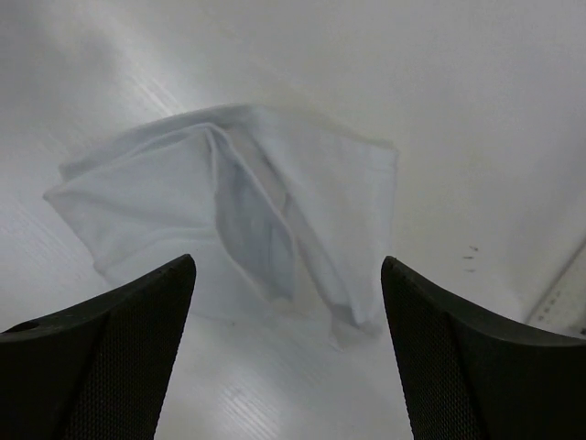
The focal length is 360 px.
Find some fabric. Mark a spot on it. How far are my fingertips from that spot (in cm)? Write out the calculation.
Where the fingertips would meet: at (286, 263), depth ~ 14.9 cm
Fabric: at (277, 202), depth ~ 31.8 cm
Ahead = object depth - fingertip depth = 31.8 - 14.9 = 16.9 cm
Right of the fingertips ~ -1.5 cm
Down from the fingertips ~ -3.3 cm
Total distance = sqrt(ahead**2 + right**2 + down**2) = sqrt(16.9**2 + (-1.5)**2 + (-3.3)**2) = 17.3 cm
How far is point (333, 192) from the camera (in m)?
0.327
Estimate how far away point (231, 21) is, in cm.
29.7
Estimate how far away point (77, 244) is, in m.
0.289
